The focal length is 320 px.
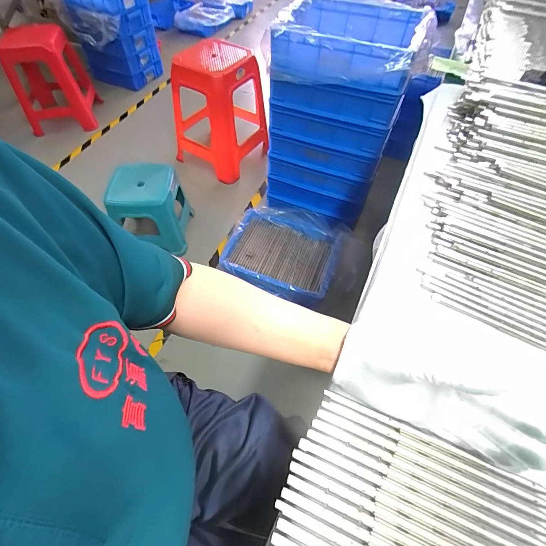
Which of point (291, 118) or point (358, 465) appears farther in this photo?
point (291, 118)

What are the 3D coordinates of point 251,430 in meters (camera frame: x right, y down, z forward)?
(-0.029, 0.201, 0.412)

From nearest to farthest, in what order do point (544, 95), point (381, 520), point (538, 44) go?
point (381, 520), point (544, 95), point (538, 44)

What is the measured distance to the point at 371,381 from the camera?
0.289 m

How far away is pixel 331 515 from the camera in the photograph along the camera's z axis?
0.860 feet

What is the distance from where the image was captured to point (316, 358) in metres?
0.316

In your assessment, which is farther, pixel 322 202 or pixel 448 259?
pixel 322 202

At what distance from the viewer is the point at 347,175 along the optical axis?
1.128 metres

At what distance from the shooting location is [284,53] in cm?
93.0

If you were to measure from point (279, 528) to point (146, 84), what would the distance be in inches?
103.35

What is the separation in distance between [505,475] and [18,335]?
1.238ft

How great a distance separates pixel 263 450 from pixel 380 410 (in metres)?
0.173

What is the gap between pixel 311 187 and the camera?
1.240 meters

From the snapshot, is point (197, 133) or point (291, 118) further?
point (197, 133)

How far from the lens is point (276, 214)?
4.244 feet

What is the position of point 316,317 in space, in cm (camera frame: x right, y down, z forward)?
(4.3, 4.4, 32.7)

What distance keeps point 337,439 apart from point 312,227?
1.060m

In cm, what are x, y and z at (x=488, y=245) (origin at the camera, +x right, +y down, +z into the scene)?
(26.8, -3.6, 41.1)

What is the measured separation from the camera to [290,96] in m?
1.020

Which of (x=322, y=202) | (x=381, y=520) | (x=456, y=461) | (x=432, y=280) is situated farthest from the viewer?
(x=322, y=202)

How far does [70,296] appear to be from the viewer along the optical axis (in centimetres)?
17.6

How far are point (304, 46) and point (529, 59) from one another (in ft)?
1.764

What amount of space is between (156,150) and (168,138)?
171 mm
